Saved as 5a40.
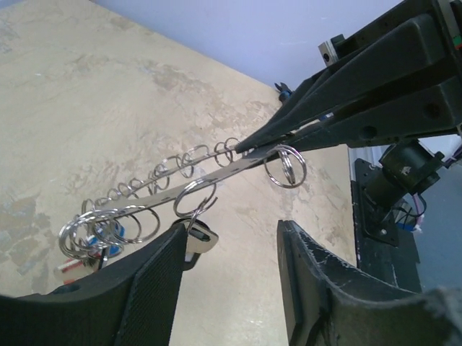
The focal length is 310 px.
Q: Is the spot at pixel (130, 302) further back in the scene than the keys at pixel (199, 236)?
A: No
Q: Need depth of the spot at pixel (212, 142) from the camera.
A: Approx. 52.9 centimeters
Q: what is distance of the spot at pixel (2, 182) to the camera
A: Approx. 36.3 centimeters
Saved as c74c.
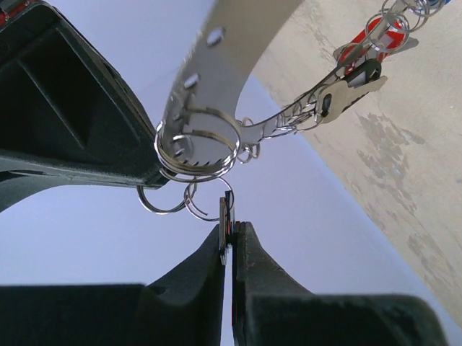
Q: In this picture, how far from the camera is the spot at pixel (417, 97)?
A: Approx. 29.6 centimeters
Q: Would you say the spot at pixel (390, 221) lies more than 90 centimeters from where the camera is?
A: No
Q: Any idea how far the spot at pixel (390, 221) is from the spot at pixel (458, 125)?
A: Approx. 30.3 centimeters
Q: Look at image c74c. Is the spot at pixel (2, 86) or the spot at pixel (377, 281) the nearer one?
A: The spot at pixel (2, 86)
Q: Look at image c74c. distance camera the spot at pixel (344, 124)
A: Approx. 48.3 centimeters
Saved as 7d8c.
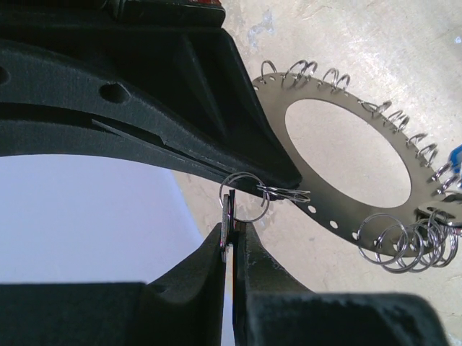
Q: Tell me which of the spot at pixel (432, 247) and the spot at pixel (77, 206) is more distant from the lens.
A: The spot at pixel (77, 206)
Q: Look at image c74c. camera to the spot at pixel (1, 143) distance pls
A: Approx. 13.8 centimeters
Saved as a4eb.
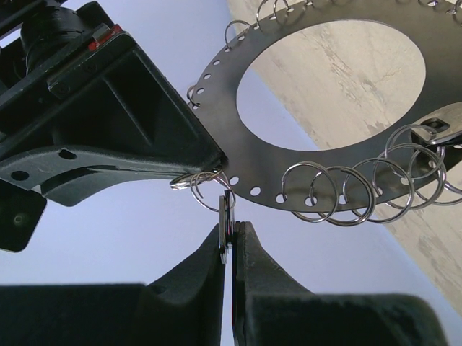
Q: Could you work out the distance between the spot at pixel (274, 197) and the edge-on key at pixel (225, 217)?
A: Approx. 2.1 centimeters
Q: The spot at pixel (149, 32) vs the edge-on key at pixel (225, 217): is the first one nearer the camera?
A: No
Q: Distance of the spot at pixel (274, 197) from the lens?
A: Approx. 12.3 centimeters
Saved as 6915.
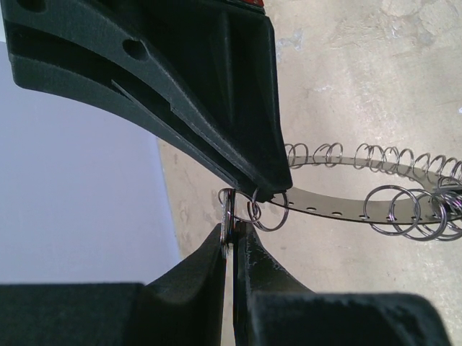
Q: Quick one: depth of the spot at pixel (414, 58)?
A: Approx. 30.4 centimeters
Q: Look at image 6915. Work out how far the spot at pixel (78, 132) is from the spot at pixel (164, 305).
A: Approx. 74.6 centimeters
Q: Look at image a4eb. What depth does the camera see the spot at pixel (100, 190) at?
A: Approx. 19.6 centimeters
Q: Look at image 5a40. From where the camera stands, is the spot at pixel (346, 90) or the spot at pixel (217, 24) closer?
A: The spot at pixel (346, 90)
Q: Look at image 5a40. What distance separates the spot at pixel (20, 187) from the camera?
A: Approx. 36.6 centimeters
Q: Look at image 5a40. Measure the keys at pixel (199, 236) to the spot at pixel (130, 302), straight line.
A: Approx. 11.3 centimeters
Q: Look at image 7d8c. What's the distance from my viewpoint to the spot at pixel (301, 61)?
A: Approx. 37.4 centimeters
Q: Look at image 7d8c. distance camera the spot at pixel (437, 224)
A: Approx. 14.5 centimeters
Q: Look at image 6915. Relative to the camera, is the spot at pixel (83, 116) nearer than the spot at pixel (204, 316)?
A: No
